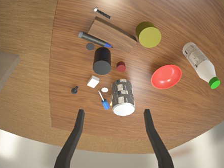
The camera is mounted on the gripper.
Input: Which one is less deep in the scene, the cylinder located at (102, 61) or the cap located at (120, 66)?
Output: the cylinder
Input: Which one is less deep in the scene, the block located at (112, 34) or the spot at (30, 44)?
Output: the block located at (112, 34)
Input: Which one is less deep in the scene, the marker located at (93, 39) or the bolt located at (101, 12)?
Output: the bolt
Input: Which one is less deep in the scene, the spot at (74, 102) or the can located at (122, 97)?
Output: the can located at (122, 97)
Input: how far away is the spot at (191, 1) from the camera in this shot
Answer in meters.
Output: approx. 0.230 m
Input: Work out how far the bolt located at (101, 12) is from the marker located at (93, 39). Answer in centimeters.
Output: approx. 7.4 cm
